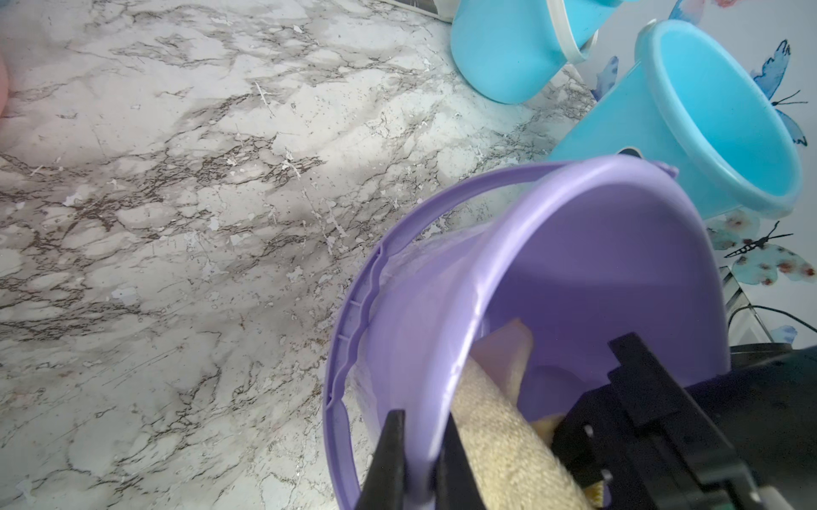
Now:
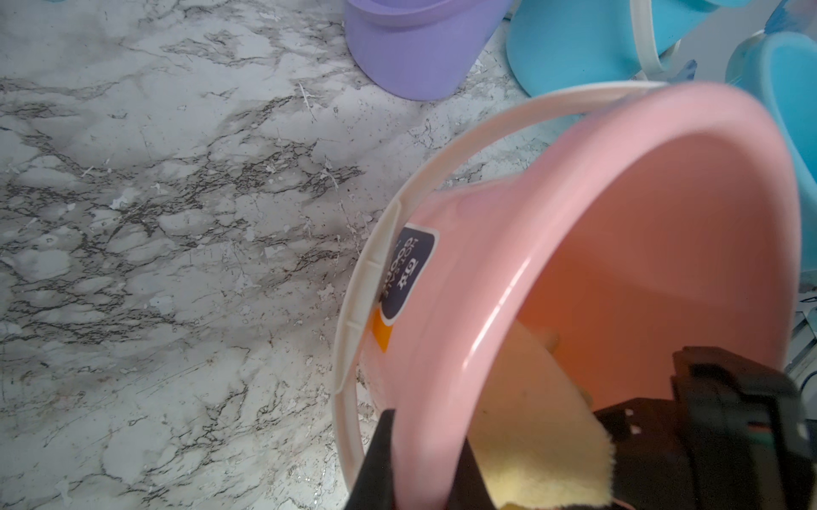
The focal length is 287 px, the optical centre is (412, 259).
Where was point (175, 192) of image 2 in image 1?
[133, 187]
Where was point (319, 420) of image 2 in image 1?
[297, 395]
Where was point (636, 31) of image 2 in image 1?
[554, 24]
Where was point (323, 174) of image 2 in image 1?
[285, 164]
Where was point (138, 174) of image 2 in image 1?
[92, 171]
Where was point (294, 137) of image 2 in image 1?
[253, 131]
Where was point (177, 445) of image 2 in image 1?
[149, 433]
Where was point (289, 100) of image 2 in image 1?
[246, 98]
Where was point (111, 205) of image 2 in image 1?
[65, 202]
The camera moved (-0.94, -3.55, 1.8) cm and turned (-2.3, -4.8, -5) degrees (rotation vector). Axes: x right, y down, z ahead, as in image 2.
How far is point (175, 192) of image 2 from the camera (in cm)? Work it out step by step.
In image 1: (133, 187)
Lens distortion: small
Corrected for the turn = (133, 187) rotated by (2.3, 4.8, 5) degrees = (181, 159)
Shift in y = 159 - 192 = -33 px
Pixels from centre = 159 - 259 = -100 px
Depth = (focal length * move down - pixels from centre * move ahead) / shift = (287 * (-3.55) - (-100) * 1.8) / (-33) = (-1018.85 - (-180)) / (-33) = -838.85 / (-33) = 25.4 cm
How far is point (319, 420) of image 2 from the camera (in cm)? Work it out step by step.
In image 1: (297, 395)
Lens distortion: small, but non-square pixels can throw off triangulation
Depth ≈ 24.2 cm
